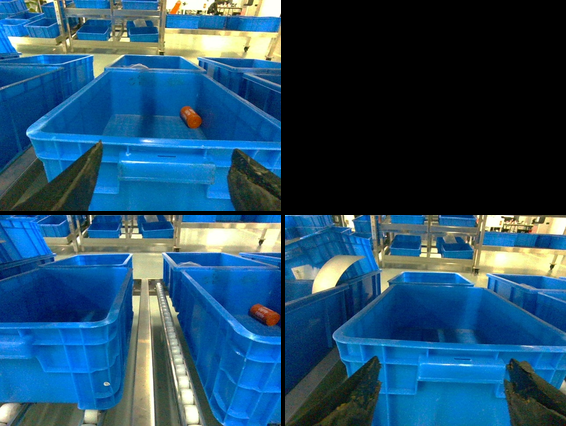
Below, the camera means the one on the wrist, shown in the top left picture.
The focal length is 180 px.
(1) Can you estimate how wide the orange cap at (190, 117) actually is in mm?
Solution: ~45 millimetres
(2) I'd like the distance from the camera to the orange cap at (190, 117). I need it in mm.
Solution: ~542 millimetres
